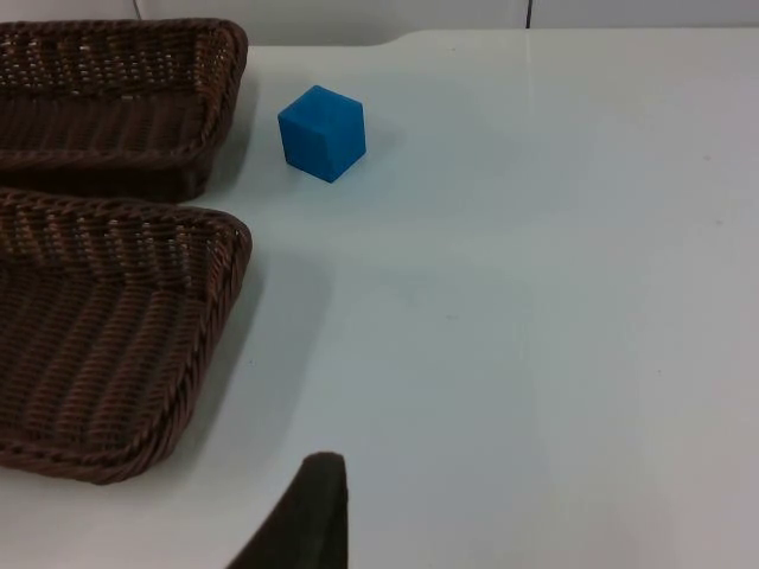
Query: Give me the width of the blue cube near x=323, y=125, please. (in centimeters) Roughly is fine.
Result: 8 cm.
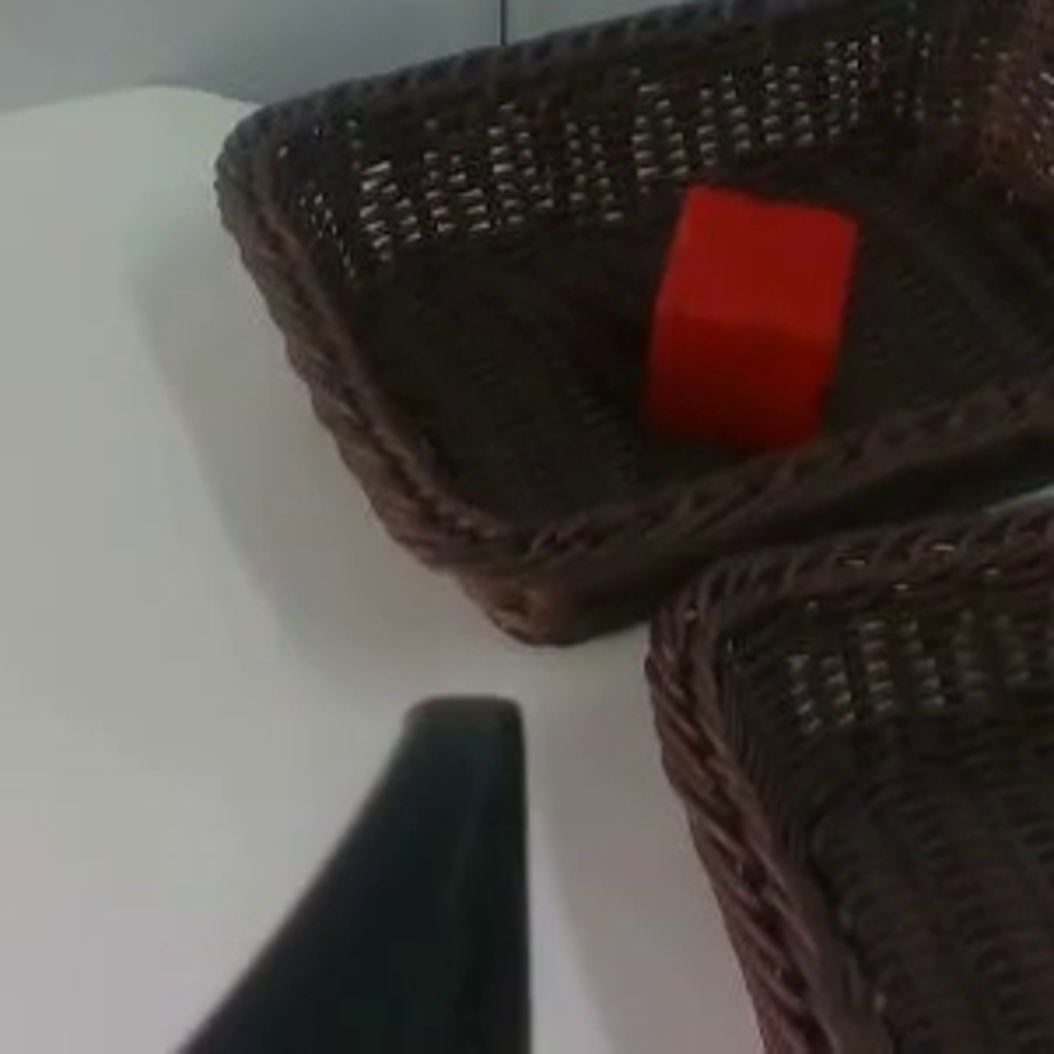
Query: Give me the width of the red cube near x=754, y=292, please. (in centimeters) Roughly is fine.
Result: 5 cm.
